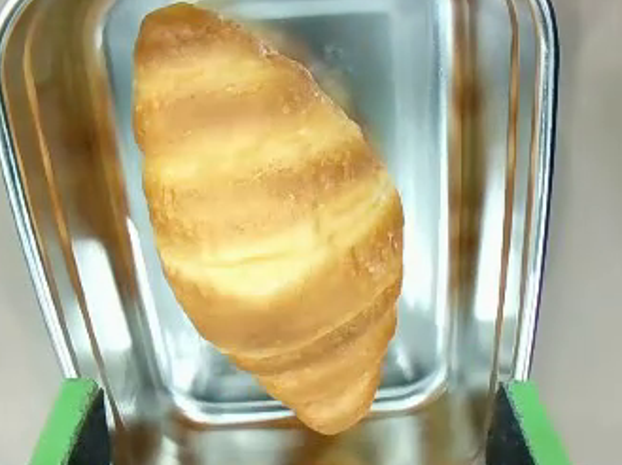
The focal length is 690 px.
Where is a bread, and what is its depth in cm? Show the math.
Pixel: (269, 237)
Edge pixels: (153, 240), (398, 191)
Size in the image = sqrt((398 - 153)^2 + (240 - 191)^2) = 250 px
Real size ≈ 6.7 cm
Distance from the camera = focal length * real size / size in the image = 690 * 6.7 / 250 = 18.5 cm
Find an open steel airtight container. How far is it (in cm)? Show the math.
Pixel: (524, 114)
Edge pixels: (23, 248), (549, 216)
Size in the image = sqrt((549 - 23)^2 + (248 - 216)^2) = 527 px
Real size ≈ 12.8 cm
Distance from the camera = focal length * real size / size in the image = 690 * 12.8 / 527 = 16.8 cm
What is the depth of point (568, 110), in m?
0.21
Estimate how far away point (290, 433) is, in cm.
24.2
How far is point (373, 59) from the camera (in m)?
0.20
